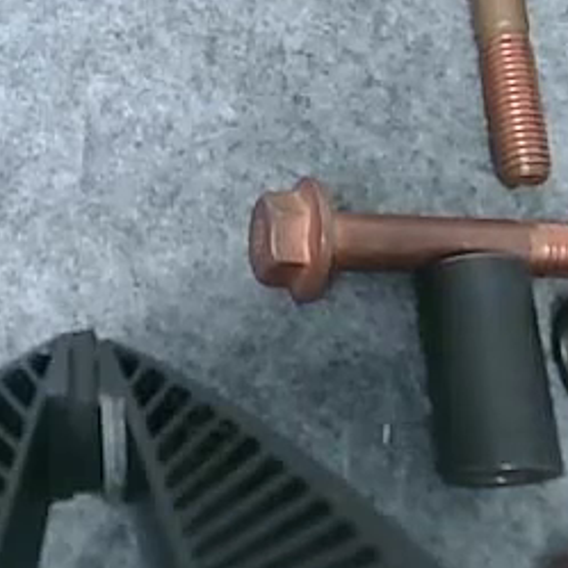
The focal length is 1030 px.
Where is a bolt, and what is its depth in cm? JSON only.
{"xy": [461, 242], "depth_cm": 17.2}
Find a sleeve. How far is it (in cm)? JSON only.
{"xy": [489, 366], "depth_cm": 15.8}
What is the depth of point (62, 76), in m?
0.189
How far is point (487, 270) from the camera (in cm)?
16.4
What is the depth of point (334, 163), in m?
0.187
